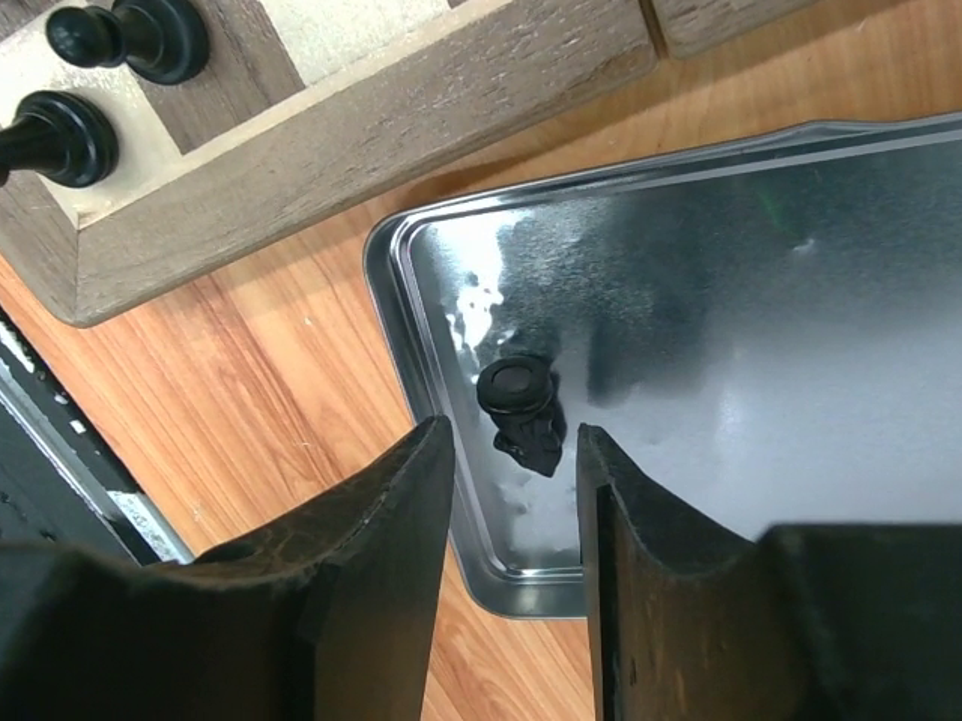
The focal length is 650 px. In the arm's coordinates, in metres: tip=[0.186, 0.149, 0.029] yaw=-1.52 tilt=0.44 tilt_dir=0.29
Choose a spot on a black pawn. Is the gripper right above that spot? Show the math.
Black pawn: at (148, 33)
Spot straight below the gripper: (512, 432)
Error right in the image ≈ -0.055 m
Error up in the image ≈ 0.085 m
Image right, in the arm's axes = (cos(yaw), sin(yaw)) = (cos(-1.52), sin(-1.52)) = (0.051, -0.999)
Image up, in the arm's axes = (-sin(yaw), cos(yaw)) = (0.999, 0.051)
Move = error right × image right + error up × image up = -0.055 × (0.051, -0.999) + 0.085 × (0.999, 0.051) = (0.082, 0.059) m
Target = tip + move = (0.186, 0.149) + (0.082, 0.059) = (0.268, 0.208) m
Distance to move = √(0.082² + 0.059²) = 0.101 m
Lined up (within 0.02 m)? 0.101 ≥ 0.02, so no
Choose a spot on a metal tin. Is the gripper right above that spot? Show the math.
Metal tin: at (847, 308)
Spot straight below the gripper: (512, 432)
Error right in the image ≈ 0.073 m
Error up in the image ≈ 0.028 m
Image right, in the arm's axes = (cos(yaw), sin(yaw)) = (cos(-1.52), sin(-1.52)) = (0.051, -0.999)
Image up, in the arm's axes = (-sin(yaw), cos(yaw)) = (0.999, 0.051)
Move = error right × image right + error up × image up = 0.073 × (0.051, -0.999) + 0.028 × (0.999, 0.051) = (0.032, -0.071) m
Target = tip + move = (0.186, 0.149) + (0.032, -0.071) = (0.218, 0.078) m
Distance to move = √(0.032² + (-0.071)²) = 0.078 m
Lined up (within 0.02 m)? 0.078 ≥ 0.02, so no
